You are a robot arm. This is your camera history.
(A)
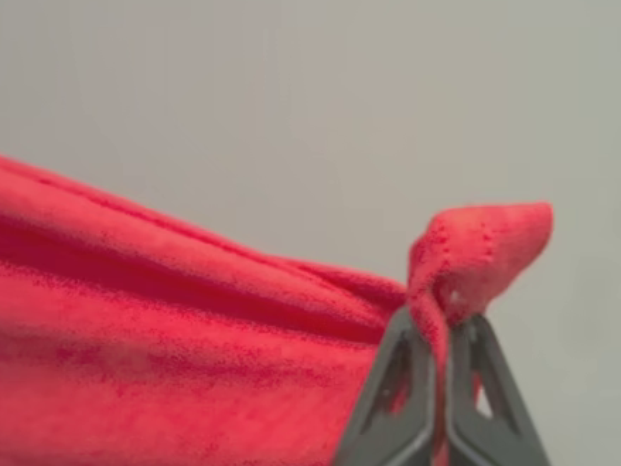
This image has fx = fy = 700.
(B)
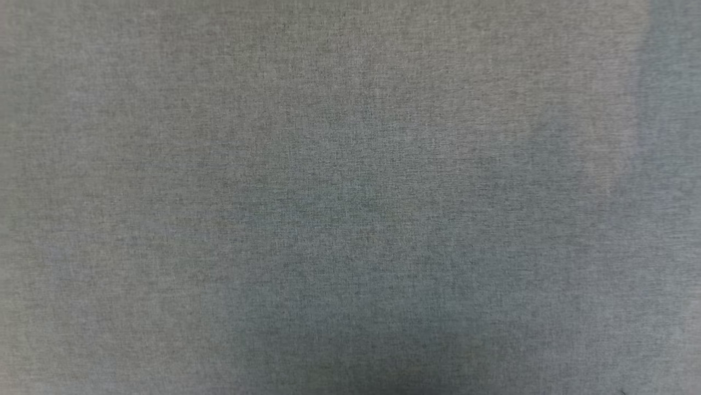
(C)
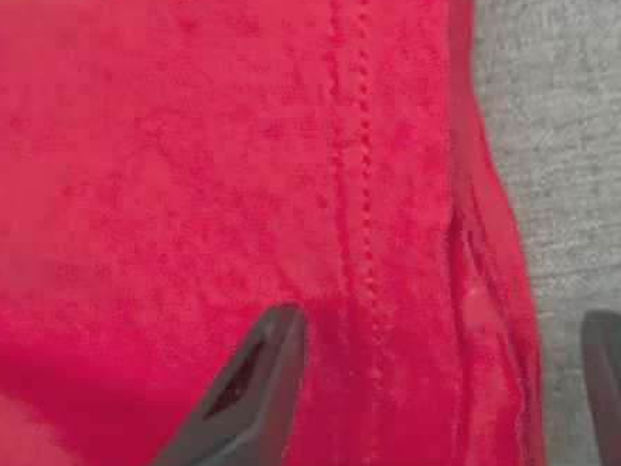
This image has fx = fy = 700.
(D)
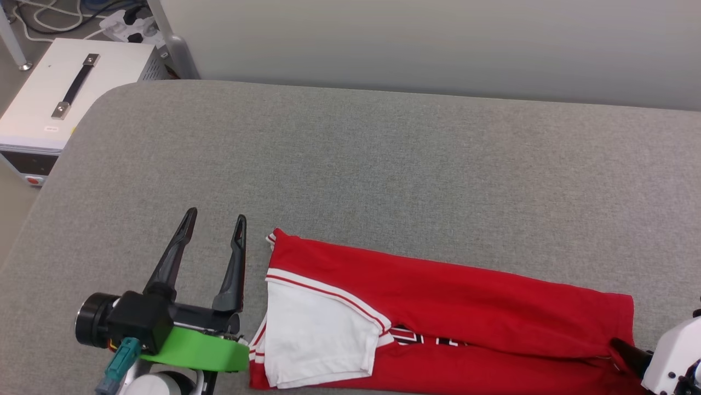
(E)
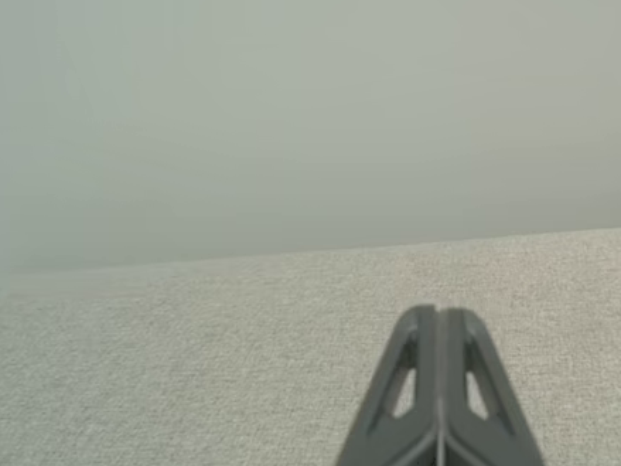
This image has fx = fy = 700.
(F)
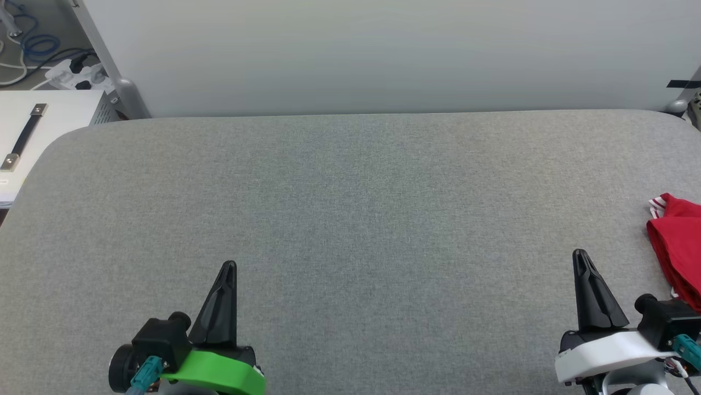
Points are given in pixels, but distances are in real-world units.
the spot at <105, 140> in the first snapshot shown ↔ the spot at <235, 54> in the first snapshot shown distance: 6.0 centimeters
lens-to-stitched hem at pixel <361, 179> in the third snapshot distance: 10.8 centimeters
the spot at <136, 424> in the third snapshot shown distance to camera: 13.0 centimeters
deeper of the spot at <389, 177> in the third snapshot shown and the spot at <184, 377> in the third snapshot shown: The spot at <184, 377> in the third snapshot shown
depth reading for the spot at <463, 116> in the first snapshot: 23.3 centimeters
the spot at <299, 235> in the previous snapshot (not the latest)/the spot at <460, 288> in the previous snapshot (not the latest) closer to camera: The spot at <460, 288> in the previous snapshot (not the latest)
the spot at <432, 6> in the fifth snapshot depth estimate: 59.4 centimeters
